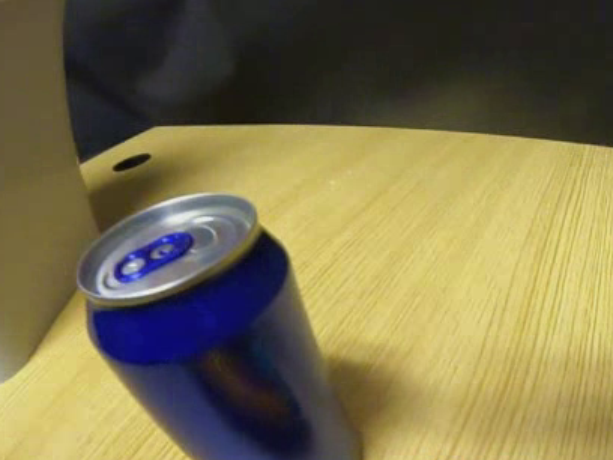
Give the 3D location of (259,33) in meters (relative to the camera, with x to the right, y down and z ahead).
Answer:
(-0.077, -0.247, 0.517)

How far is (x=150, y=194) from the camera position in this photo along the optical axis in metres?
0.477

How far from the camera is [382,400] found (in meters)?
0.194

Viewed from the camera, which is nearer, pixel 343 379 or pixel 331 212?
pixel 343 379

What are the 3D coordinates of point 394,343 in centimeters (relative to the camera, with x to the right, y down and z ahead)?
(4.1, 6.2, 22.4)

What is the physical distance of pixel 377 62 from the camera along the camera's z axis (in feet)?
1.517

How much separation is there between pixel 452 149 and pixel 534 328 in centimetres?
26.2

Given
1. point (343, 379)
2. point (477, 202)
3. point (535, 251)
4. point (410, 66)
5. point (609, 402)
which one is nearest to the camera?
point (609, 402)

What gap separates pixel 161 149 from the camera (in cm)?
62.1

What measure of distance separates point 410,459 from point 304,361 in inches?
2.90

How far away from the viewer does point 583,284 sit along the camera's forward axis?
0.226 meters

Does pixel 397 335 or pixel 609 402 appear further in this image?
pixel 397 335

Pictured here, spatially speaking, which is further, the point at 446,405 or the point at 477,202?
the point at 477,202

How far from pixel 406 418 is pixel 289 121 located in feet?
1.545

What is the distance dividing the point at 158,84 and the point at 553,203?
0.575m

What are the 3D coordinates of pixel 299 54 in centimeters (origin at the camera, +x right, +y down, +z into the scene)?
(-2.4, -21.4, 50.8)

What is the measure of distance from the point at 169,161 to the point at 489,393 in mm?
487

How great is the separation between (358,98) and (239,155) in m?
0.144

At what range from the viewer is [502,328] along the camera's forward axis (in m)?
0.213

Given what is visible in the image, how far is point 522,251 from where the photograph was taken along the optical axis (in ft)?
0.873

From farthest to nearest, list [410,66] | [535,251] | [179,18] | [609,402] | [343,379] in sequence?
[179,18]
[410,66]
[535,251]
[343,379]
[609,402]

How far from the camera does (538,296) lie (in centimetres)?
22.7

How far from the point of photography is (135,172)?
56.3 centimetres
